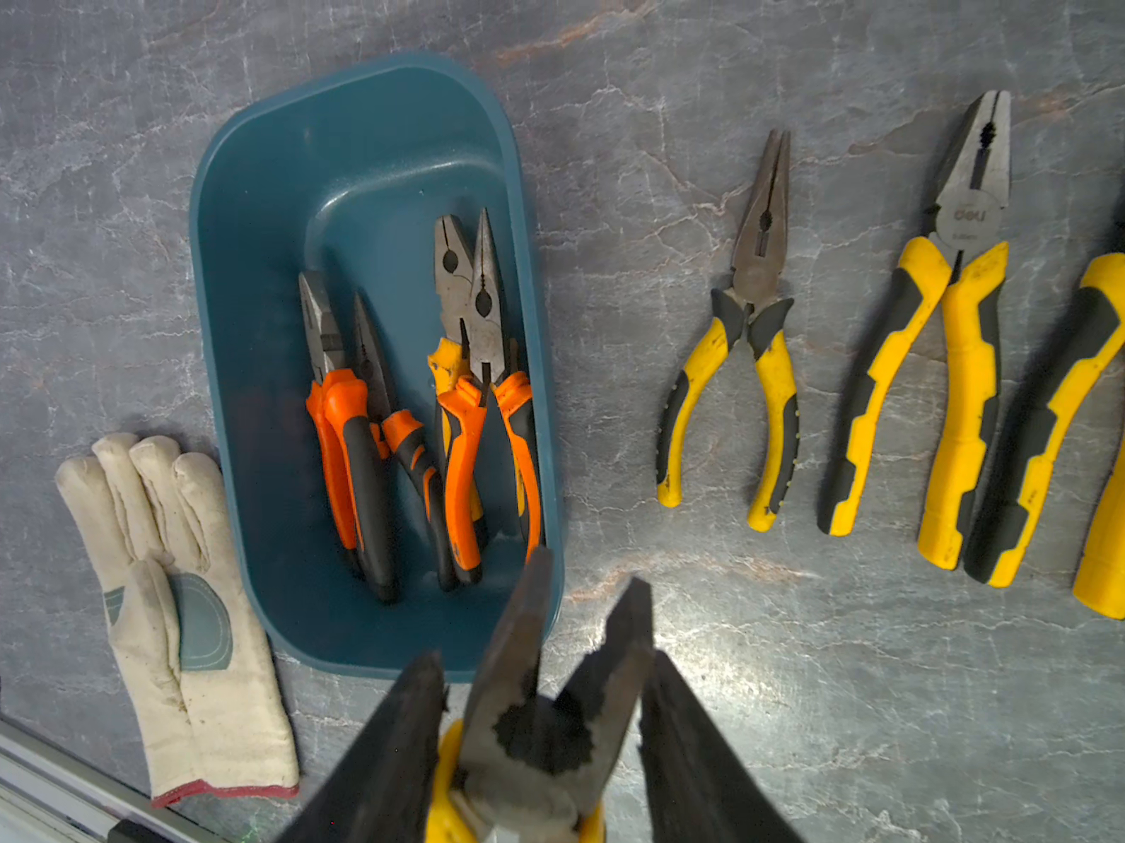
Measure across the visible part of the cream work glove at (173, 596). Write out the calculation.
Physical span ~ 24.7 cm
Edges: (125, 433), (233, 795)
Span in pixels = sqrt((233 - 125)**2 + (795 - 433)**2) = 378 px
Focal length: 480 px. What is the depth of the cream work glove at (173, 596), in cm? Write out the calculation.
Depth = focal length * physical span / span in pixels = 480 * 24.7 / 378 = 31.4 cm
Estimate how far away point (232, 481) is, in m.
0.230
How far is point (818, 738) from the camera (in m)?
0.231
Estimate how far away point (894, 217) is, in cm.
20.3
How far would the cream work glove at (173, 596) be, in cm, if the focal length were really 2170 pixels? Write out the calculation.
Depth = focal length * physical span / span in pixels = 2170 * 24.7 / 378 = 141.8 cm
